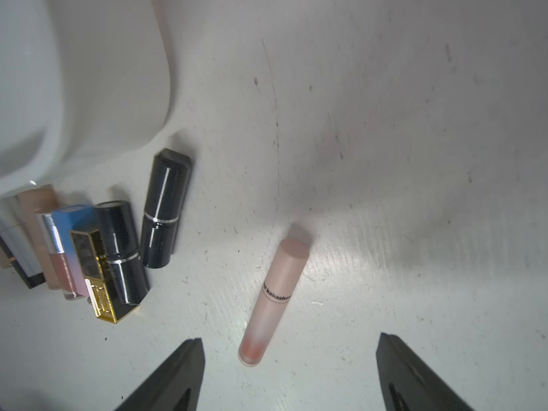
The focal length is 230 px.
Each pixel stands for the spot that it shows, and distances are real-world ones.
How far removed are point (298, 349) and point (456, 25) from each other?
7.14 inches

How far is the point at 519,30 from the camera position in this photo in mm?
86

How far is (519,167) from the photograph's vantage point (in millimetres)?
95

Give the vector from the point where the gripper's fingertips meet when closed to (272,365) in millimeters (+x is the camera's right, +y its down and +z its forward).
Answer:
(-7, 59, 77)

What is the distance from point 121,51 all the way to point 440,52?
133 mm

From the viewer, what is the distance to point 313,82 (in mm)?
112

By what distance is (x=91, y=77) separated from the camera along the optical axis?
0.297 feet

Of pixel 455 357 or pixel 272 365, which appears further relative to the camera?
pixel 272 365

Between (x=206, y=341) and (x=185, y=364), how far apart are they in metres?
0.125

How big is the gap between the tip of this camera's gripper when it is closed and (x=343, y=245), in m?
0.059

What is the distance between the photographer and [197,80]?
0.128 m

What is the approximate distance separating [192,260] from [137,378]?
0.572 feet

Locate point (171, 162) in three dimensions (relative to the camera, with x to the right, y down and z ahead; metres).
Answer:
(-0.059, -0.023, 0.133)

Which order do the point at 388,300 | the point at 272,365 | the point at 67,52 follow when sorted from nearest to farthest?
1. the point at 67,52
2. the point at 388,300
3. the point at 272,365

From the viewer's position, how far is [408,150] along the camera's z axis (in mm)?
107

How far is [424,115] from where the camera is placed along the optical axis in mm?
102

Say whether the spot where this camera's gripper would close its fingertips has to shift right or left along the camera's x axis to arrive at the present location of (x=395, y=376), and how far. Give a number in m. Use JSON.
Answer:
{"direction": "right", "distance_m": 0.035}

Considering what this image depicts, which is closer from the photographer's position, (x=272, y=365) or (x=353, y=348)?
(x=353, y=348)

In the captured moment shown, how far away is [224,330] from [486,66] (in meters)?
0.205

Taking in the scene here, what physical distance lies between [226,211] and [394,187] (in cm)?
9.6

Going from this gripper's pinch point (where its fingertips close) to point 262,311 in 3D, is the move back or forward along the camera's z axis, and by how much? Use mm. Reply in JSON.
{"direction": "forward", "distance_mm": 50}

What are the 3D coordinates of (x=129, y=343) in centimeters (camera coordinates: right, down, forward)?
(-14.4, 12.8, 22.4)

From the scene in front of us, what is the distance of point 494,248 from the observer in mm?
105

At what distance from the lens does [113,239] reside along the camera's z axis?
0.164m

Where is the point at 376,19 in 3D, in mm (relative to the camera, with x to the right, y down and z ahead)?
(43, -73, 99)

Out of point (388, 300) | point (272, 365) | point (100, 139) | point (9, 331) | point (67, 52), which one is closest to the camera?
point (67, 52)
